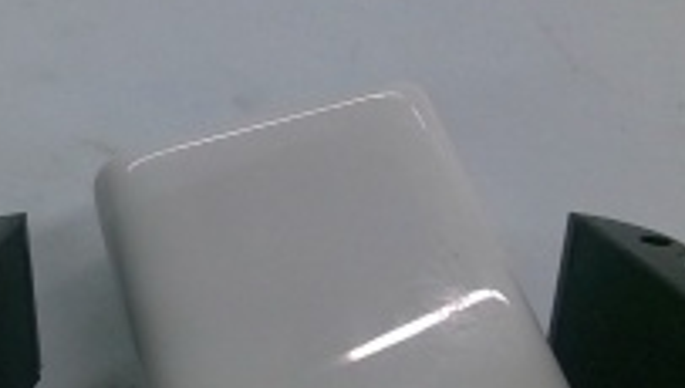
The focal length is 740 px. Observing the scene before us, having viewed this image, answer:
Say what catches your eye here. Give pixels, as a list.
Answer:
- small white plug adapter [332,308]

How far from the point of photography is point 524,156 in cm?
13.0

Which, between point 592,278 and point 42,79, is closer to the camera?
point 592,278

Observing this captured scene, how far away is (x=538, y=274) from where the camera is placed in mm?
120

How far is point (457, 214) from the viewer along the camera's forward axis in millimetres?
98

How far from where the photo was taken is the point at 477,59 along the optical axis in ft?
0.45

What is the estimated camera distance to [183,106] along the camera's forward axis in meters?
0.13

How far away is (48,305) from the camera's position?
0.11 meters

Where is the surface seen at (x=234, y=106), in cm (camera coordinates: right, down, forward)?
(-1.9, -1.5, 12.8)

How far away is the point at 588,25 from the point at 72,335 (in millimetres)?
107

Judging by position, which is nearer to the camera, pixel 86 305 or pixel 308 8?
pixel 86 305

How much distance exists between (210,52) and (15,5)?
0.128 feet

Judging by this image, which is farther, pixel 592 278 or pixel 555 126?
pixel 555 126

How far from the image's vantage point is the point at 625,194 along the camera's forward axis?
0.13 m

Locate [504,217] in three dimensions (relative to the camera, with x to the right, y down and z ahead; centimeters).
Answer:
(2.6, 0.4, 12.4)

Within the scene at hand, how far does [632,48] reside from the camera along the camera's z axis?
0.14m

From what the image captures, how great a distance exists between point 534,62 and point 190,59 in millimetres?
62

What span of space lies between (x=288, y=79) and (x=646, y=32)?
6.6 cm
